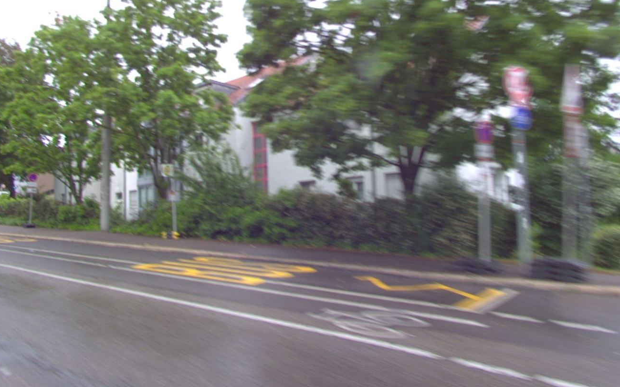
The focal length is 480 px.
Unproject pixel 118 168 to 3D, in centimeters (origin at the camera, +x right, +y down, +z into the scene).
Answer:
(-1122, -140, 2737)

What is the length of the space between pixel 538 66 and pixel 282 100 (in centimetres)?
491

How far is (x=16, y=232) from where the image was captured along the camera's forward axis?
20629 millimetres

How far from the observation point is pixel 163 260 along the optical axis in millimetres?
11156

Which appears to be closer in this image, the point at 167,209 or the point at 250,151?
the point at 167,209

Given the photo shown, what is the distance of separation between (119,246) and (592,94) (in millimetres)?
13144

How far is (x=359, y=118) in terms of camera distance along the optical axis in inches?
363

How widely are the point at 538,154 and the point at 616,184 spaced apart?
204 cm

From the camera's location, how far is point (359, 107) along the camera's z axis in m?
9.31

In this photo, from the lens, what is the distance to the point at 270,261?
1082 cm

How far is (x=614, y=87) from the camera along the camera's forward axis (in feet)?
33.0

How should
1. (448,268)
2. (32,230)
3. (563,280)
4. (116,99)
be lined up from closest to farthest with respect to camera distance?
1. (563,280)
2. (448,268)
3. (116,99)
4. (32,230)

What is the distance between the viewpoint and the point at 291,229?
44.7ft

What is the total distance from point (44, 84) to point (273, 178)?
12.9 m

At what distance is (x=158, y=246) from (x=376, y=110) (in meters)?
7.85

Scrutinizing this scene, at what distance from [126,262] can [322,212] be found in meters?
5.11

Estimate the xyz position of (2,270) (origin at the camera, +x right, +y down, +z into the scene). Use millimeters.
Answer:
(-6424, 1572, 9654)

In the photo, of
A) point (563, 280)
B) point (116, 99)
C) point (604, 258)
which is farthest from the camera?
point (116, 99)

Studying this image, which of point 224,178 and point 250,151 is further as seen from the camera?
point 250,151

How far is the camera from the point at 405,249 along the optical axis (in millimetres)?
11630

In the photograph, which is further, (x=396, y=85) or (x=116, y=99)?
(x=116, y=99)

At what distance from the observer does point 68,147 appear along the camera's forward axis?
24.4 m

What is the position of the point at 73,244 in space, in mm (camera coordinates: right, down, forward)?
(-7913, 1675, 15580)
